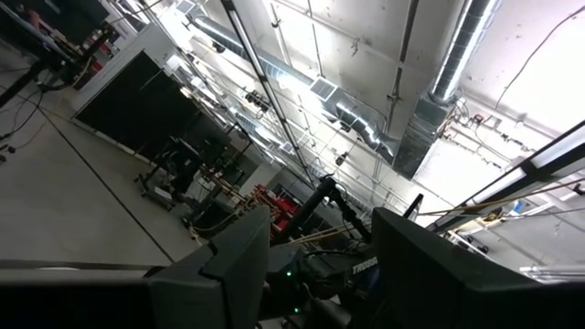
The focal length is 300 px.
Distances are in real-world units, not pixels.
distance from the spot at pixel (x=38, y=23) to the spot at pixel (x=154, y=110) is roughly 197.3cm
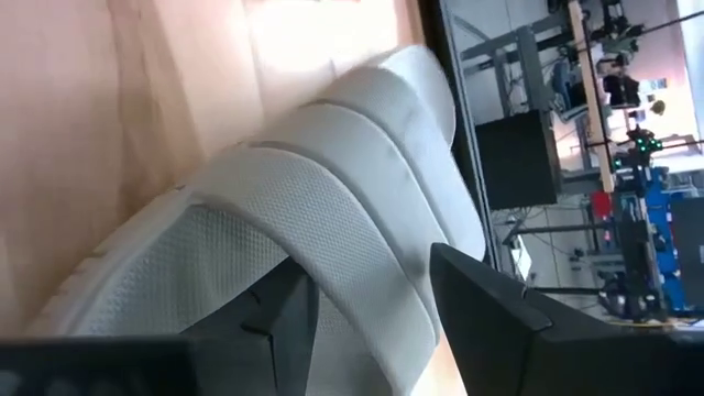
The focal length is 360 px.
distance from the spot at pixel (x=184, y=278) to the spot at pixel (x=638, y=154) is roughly 320.6cm
